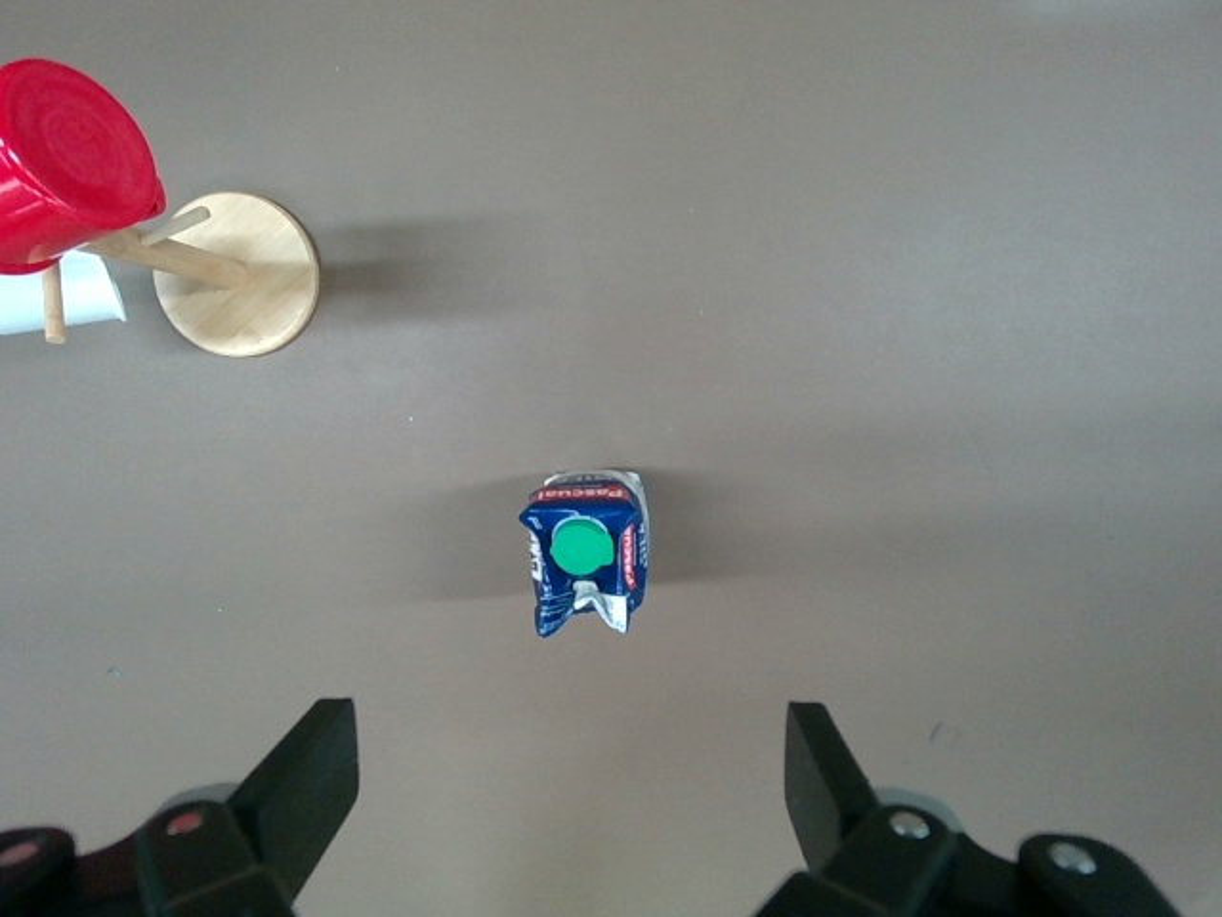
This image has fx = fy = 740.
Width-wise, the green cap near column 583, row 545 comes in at 3.5 cm.
